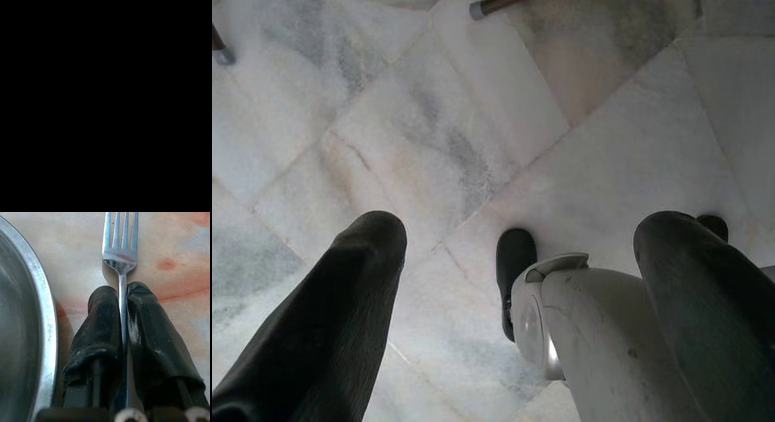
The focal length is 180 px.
Please report the distance between the lens and the point at (10, 348). (in cm) Round it. Number only.
Answer: 9
Is the point at (186, 354) at a shallower depth than the fork @ (120, 256)? Return a boolean.
Answer: true
How far is the point at (71, 285) from me, looking through this camera? (in cm) Round it. Number only.
Answer: 11
From where the camera stands, is the point at (113, 278) or the point at (1, 251) closer?
Answer: point at (1, 251)
Please report the distance between the lens and the point at (17, 314). (in cm) Round it. Number only.
Answer: 9
Along the viewing direction, how far away is the point at (49, 326)? (in cm) Round it. Number only.
Answer: 7
Work out how far the fork @ (120, 256) is from the point at (113, 278). (in cm) Round it. Number only.
Answer: 2
